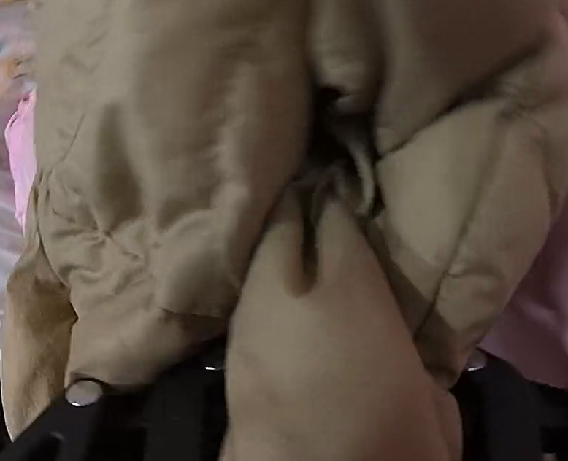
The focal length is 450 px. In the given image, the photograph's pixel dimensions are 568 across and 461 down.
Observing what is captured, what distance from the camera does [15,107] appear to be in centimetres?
89.3

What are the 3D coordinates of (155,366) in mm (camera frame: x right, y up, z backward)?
(-25, -26, -81)

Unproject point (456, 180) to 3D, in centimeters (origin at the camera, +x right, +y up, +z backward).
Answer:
(2.8, 0.8, -6.9)

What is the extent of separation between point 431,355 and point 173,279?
47 mm

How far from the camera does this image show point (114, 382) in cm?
8.0

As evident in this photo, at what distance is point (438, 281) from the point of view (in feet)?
0.237

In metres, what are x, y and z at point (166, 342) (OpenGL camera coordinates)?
(-0.022, -0.021, -0.079)

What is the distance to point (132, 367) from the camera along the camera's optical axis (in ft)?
0.261

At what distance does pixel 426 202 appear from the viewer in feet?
0.235

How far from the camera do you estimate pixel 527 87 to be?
0.064m

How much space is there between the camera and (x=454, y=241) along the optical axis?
7.0 cm

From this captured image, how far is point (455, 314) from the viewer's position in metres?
0.073

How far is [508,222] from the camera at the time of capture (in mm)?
68
